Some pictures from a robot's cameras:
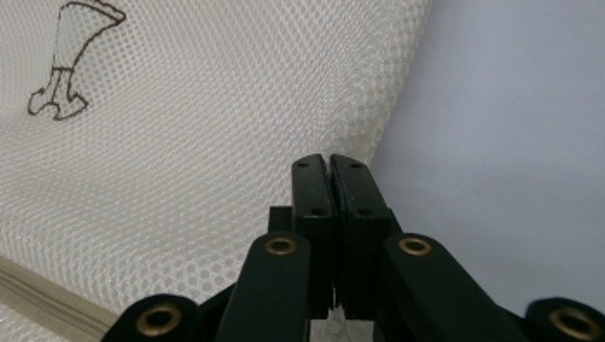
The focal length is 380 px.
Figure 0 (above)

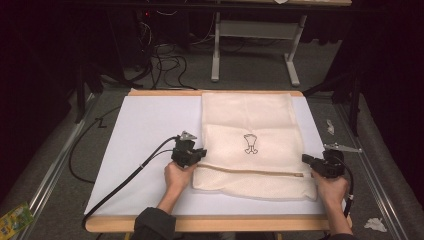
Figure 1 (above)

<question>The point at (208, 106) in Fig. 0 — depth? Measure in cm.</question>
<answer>17.4</answer>
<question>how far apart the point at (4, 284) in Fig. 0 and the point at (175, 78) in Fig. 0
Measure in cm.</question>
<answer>11.4</answer>
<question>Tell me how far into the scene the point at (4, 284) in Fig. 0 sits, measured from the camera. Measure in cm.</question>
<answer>14.9</answer>
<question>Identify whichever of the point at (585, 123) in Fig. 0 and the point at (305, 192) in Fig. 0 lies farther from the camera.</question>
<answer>point at (585, 123) in Fig. 0</answer>
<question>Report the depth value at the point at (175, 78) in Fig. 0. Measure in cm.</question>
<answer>18.4</answer>
